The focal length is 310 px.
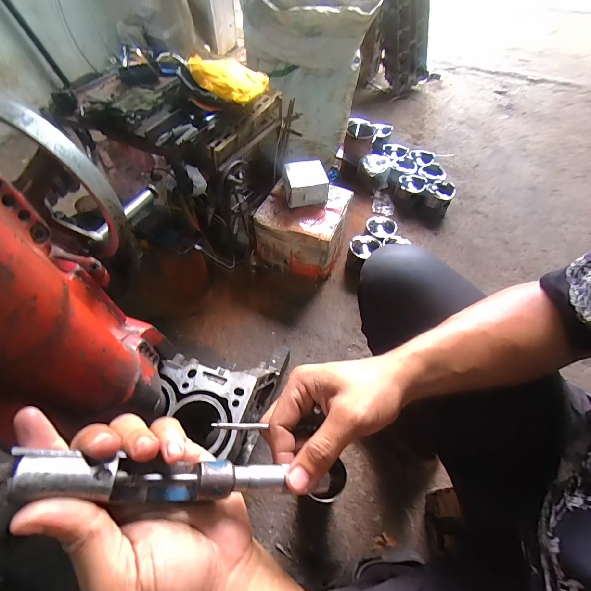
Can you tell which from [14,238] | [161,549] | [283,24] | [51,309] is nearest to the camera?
[161,549]

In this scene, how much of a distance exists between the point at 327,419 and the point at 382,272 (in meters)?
0.237

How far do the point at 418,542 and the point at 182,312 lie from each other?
73.2 centimetres

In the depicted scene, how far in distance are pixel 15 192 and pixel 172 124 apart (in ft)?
1.992

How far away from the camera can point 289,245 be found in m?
0.844

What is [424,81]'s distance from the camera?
64.39 inches

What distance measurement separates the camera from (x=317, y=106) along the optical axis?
101.5 cm

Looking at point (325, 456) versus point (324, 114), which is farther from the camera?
point (324, 114)

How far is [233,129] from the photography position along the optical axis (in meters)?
0.774

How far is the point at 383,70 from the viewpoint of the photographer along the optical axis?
158.5cm

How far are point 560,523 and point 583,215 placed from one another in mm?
1247

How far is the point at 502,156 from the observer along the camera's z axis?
4.265 feet

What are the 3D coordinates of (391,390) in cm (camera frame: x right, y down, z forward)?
(7.4, 7.4, 23.9)

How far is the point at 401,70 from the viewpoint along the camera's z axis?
60.05 inches

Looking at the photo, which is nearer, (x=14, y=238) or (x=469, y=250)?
(x=14, y=238)

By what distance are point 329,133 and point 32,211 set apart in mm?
1091

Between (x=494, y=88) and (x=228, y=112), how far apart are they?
1604mm

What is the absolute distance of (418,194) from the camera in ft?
3.505

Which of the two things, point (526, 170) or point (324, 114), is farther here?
point (526, 170)

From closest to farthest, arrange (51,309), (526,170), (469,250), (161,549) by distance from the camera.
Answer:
(161,549)
(51,309)
(469,250)
(526,170)

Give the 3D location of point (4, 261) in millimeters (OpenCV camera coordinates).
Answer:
(-164, -19, 174)

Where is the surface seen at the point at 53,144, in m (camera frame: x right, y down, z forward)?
(-0.187, -0.116, 0.238)

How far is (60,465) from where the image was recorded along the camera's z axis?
160 millimetres
